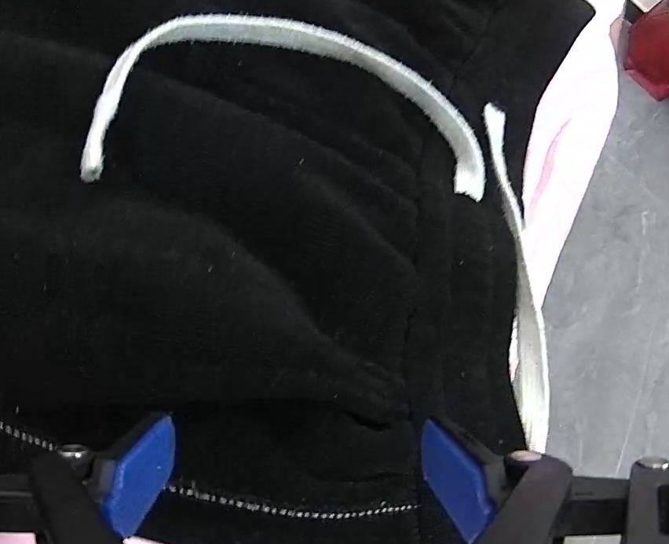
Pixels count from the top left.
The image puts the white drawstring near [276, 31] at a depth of 267 mm.
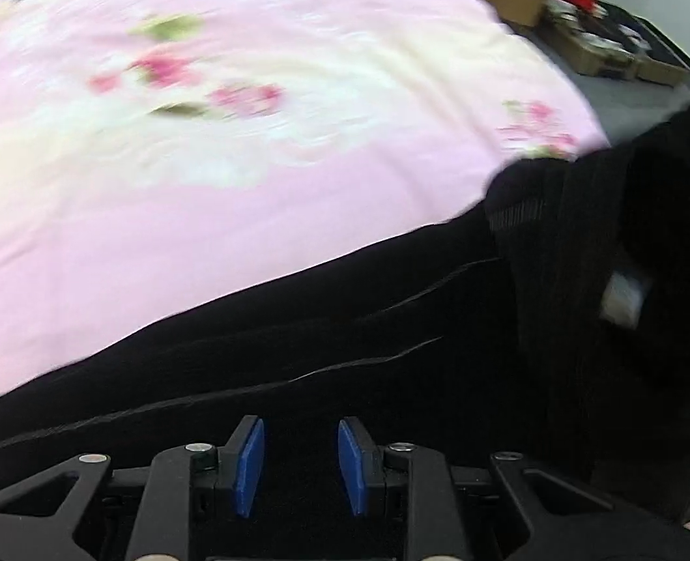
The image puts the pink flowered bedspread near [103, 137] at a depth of 369 mm.
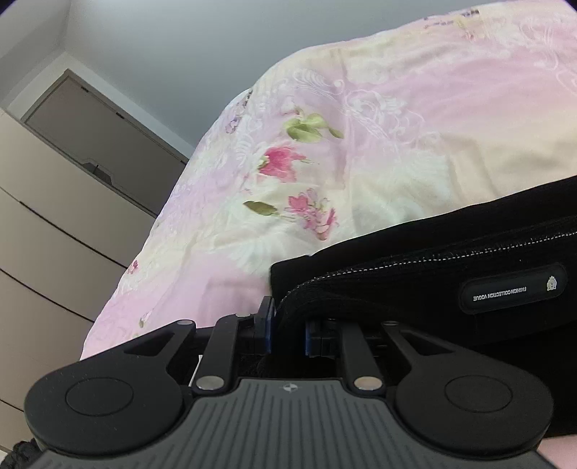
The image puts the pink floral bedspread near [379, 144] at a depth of 303 mm.
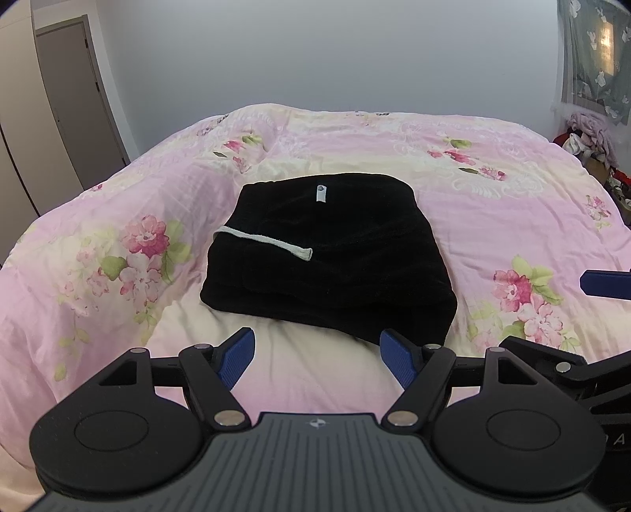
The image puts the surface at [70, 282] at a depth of 274 mm.
